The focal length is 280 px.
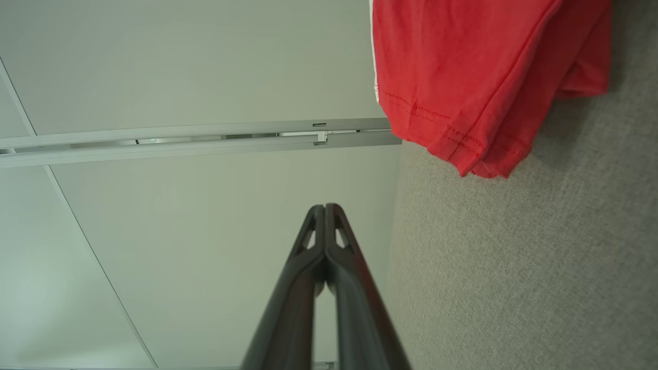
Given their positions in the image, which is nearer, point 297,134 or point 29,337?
point 297,134

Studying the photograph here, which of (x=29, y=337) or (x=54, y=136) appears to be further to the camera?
(x=29, y=337)

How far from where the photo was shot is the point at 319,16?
0.522 meters

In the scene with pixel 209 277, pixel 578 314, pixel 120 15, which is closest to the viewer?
pixel 578 314

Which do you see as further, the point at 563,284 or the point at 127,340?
the point at 127,340

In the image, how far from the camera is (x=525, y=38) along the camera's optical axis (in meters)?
0.108

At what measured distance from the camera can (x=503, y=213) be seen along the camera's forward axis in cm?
19.4

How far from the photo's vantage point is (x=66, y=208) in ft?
2.165

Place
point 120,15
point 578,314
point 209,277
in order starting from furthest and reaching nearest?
point 209,277 > point 120,15 > point 578,314

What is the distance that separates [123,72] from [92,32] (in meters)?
0.087

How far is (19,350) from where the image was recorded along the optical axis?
0.882m

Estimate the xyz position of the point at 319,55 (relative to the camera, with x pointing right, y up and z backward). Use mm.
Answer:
(-18, 253, -548)

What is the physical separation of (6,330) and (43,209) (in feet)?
1.971

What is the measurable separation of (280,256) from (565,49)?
724 millimetres

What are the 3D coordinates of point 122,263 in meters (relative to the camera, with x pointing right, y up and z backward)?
(-0.568, -0.217, -0.732)

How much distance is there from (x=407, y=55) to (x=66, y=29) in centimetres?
69.0

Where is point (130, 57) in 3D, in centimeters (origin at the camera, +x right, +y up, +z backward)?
(-39.3, 25.4, -53.0)

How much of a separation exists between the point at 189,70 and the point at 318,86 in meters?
0.262

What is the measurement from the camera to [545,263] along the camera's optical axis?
162 mm

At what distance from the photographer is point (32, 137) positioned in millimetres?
575

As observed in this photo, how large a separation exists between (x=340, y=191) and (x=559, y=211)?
52.4cm

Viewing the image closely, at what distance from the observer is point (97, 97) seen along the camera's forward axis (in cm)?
55.6

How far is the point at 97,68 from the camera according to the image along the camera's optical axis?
535 millimetres
